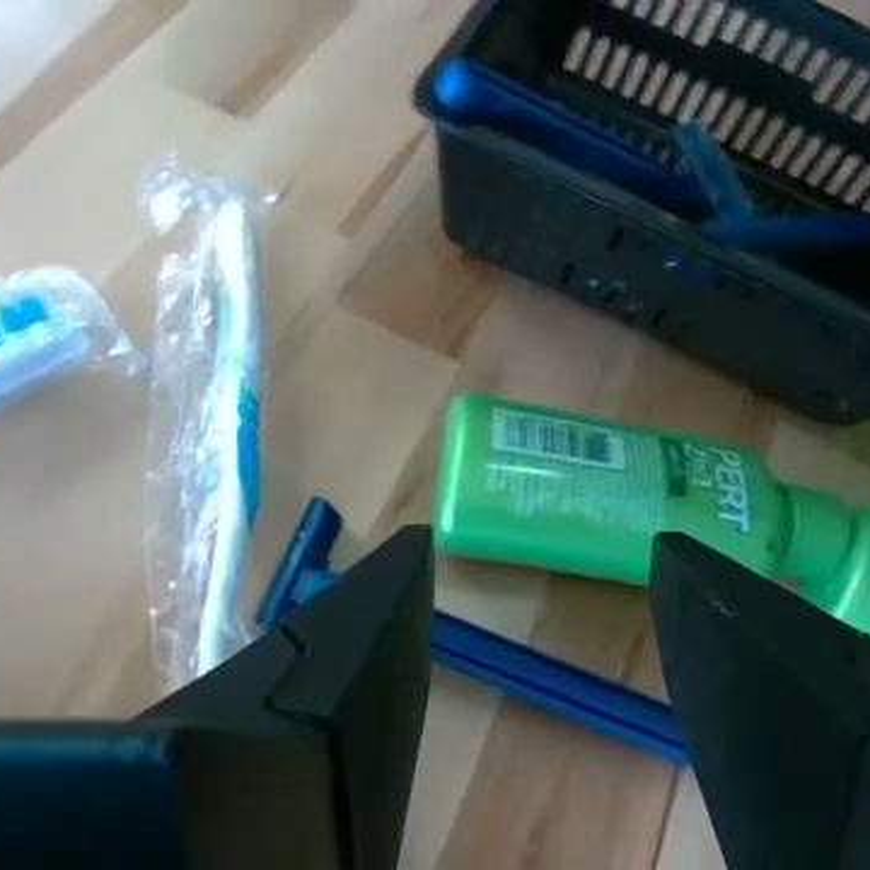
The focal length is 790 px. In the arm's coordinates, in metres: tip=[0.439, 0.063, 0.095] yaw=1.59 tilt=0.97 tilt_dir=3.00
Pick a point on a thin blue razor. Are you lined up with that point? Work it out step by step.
Thin blue razor: at (542, 689)
Where the gripper would land if it went straight down: (439, 718)
Offset right in the image ≈ 0.020 m
Offset up in the image ≈ 0.005 m
Image right, in the arm's axes = (cos(yaw), sin(yaw)) = (cos(1.59), sin(1.59)) = (-0.019, 1.000)
Image up, in the arm's axes = (-sin(yaw), cos(yaw)) = (-1.000, -0.019)
Move = offset right × image right + offset up × image up = 0.020 × (-0.019, 1.000) + 0.005 × (-1.000, -0.019) = (-0.005, 0.020) m
New position = tip + move = (0.439, 0.063) + (-0.005, 0.020) = (0.434, 0.083) m
Length of the move = √((-0.005)² + 0.020²) = 0.021 m
Lined up (within 0.02 m)? 0.021 ≥ 0.02, so no
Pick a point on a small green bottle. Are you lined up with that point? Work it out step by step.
Small green bottle: at (663, 506)
Where the gripper would land if it went straight down: (439, 718)
Offset right in the image ≈ 0.044 m
Offset up in the image ≈ 0.041 m
Image right, in the arm's axes = (cos(yaw), sin(yaw)) = (cos(1.59), sin(1.59)) = (-0.019, 1.000)
Image up, in the arm's axes = (-sin(yaw), cos(yaw)) = (-1.000, -0.019)
Move = offset right × image right + offset up × image up = 0.044 × (-0.019, 1.000) + 0.041 × (-1.000, -0.019) = (-0.042, 0.043) m
New position = tip + move = (0.439, 0.063) + (-0.042, 0.043) = (0.397, 0.106) m
Length of the move = √((-0.042)² + 0.043²) = 0.060 m
Lined up (within 0.02 m)? 0.060 ≥ 0.02, so no
